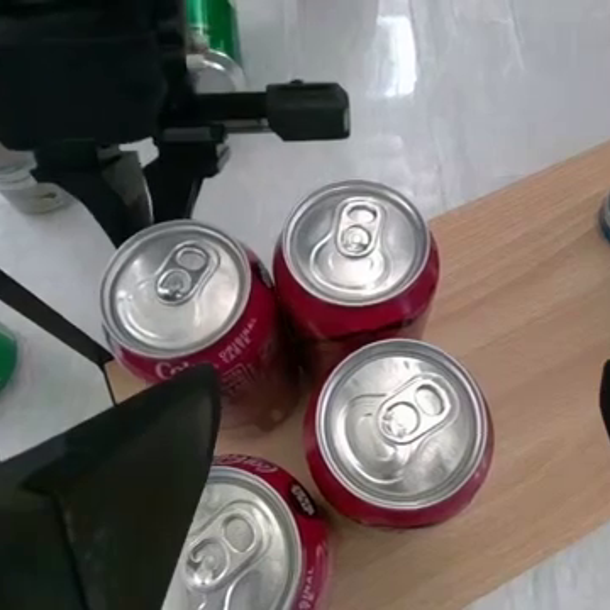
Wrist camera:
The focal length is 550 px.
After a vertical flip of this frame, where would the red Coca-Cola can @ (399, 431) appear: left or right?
right
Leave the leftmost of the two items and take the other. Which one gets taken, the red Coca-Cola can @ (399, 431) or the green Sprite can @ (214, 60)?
the red Coca-Cola can
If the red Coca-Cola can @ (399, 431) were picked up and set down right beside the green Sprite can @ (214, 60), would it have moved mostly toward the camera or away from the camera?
away from the camera
